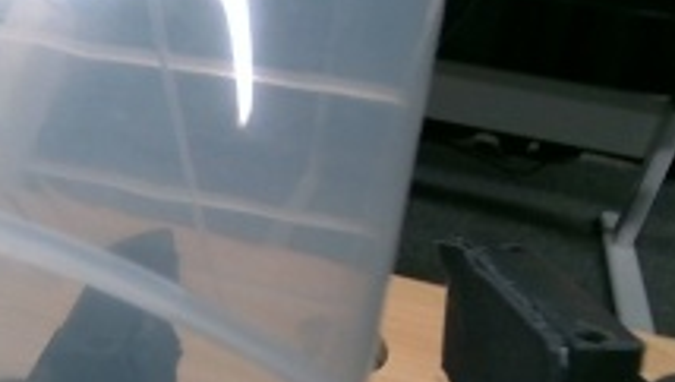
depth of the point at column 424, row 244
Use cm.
172 cm.
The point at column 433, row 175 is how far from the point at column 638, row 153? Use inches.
21 in.
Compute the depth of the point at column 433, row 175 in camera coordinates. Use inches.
80 in.
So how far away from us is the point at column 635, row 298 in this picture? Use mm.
1595 mm.
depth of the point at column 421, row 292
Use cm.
50 cm.
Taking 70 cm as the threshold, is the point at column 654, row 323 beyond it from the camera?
Yes.
